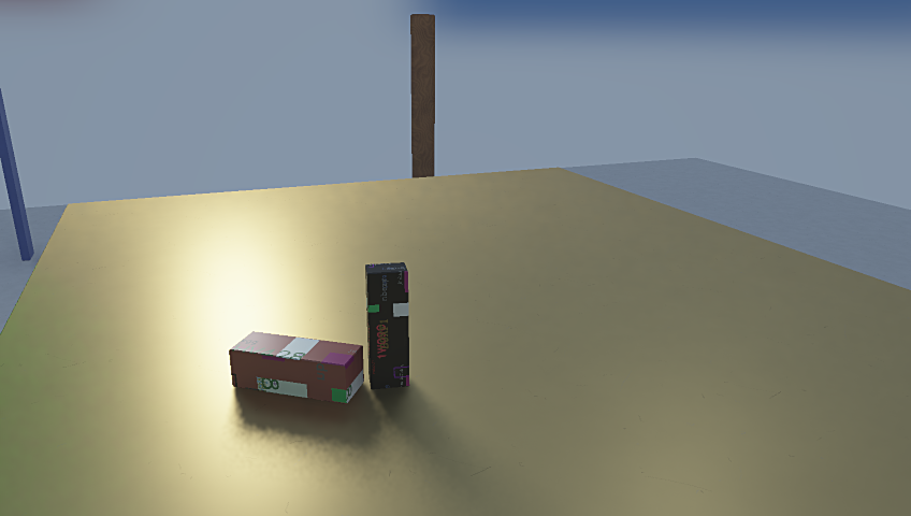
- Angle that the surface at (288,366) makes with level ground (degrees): 90
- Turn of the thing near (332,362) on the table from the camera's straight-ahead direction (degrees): 76
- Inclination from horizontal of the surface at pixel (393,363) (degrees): 90
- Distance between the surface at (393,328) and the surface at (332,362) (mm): 53
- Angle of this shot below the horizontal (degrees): 19
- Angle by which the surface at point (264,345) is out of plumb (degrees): 90
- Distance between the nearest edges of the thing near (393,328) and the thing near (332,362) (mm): 4
